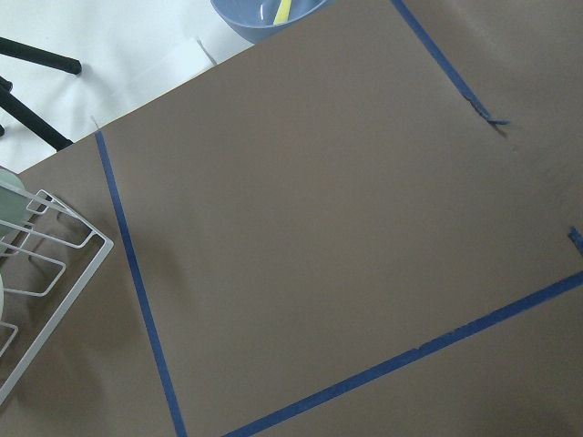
Of the spot at (523, 328) and the spot at (35, 326), nearest the camera position is the spot at (523, 328).
The spot at (51, 408) sits 17.3 inches from the camera.
The image puts the spot at (136, 323) at a depth of 17.5 inches.
The spot at (546, 304) is at a depth of 13.9 inches.
The 3D distance between the spot at (136, 323) and the spot at (523, 328) comes to 14.5 inches.
The actual distance between the spot at (547, 117) and the spot at (546, 304) is close to 6.9 inches.
Relative to the camera, the spot at (547, 117) sits at a depth of 15.7 inches.
